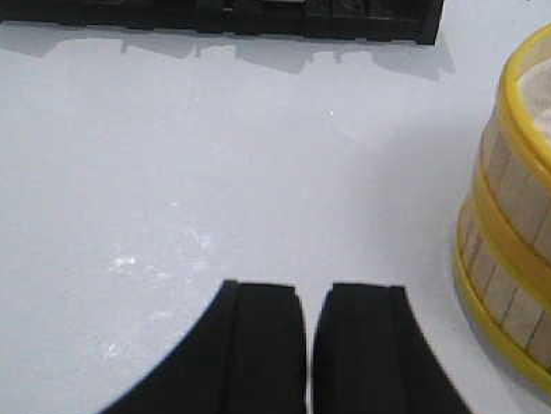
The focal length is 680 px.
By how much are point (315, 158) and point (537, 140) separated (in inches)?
8.23

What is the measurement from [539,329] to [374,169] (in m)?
0.181

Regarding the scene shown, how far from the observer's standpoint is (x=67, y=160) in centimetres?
48.4

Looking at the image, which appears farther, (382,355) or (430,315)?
(430,315)

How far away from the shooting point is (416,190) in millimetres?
477

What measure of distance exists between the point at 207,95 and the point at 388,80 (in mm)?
153

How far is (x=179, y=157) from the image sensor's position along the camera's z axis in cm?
49.2

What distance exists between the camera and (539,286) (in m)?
0.334

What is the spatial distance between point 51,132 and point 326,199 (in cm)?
20.7

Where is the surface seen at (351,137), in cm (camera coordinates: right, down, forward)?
(5.8, -5.3, 51.6)

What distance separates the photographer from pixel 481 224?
374 millimetres

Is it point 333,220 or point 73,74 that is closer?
point 333,220

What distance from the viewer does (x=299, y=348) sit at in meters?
0.094

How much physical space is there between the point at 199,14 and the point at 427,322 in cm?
34.8

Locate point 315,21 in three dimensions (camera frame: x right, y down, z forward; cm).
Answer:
(3.5, -16.5, 60.3)

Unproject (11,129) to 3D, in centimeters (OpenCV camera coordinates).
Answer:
(-18.9, -5.6, 50.5)

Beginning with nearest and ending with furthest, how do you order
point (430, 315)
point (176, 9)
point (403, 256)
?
point (430, 315), point (403, 256), point (176, 9)

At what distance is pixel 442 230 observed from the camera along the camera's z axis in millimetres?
450

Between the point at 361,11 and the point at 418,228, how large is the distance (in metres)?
0.252

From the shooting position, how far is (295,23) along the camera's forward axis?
60.4 cm

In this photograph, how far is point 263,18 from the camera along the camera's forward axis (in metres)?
0.603

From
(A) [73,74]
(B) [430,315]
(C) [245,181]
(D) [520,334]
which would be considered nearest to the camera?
(D) [520,334]

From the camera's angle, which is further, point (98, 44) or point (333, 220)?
point (98, 44)
